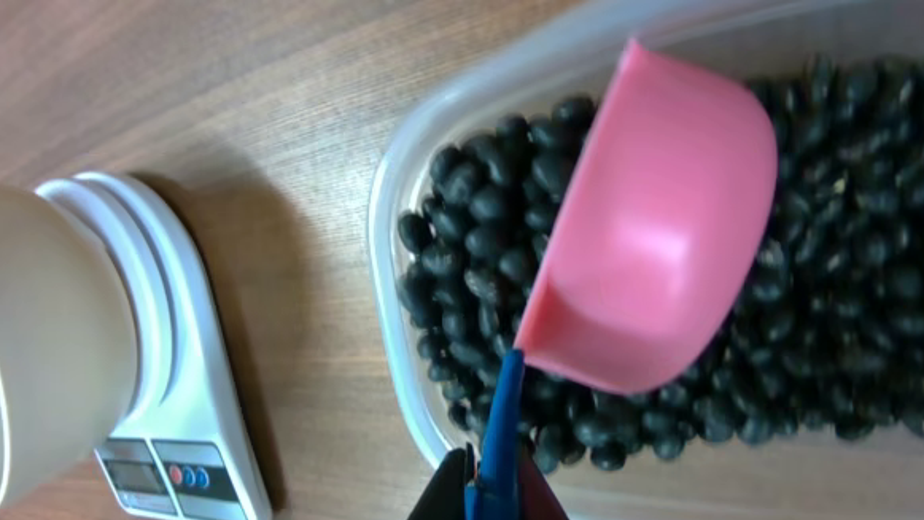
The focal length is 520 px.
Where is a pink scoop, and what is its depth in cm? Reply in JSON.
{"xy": [667, 204], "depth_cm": 11.2}
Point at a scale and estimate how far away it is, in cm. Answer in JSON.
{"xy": [175, 458], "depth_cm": 30.4}
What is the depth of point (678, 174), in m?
0.111
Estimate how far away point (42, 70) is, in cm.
33.0
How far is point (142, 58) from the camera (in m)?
0.282
